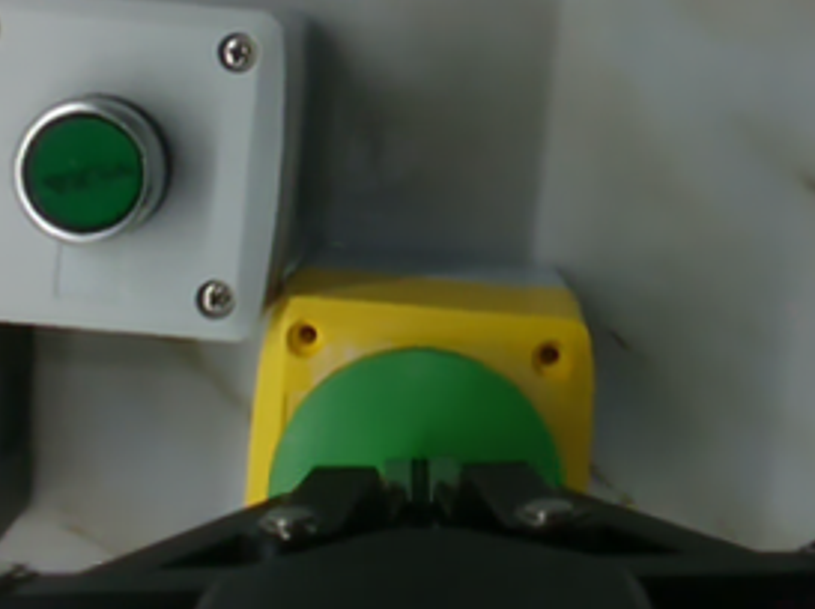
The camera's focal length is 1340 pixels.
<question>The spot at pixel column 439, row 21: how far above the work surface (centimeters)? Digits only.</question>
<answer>0.0</answer>
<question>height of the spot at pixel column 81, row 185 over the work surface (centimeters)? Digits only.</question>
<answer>8.3</answer>
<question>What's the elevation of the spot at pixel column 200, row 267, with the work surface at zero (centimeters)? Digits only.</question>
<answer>7.2</answer>
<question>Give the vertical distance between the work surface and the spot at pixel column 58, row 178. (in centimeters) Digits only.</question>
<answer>8.3</answer>
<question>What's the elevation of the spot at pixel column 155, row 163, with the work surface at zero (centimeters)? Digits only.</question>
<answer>7.9</answer>
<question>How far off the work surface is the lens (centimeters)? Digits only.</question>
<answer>34.8</answer>
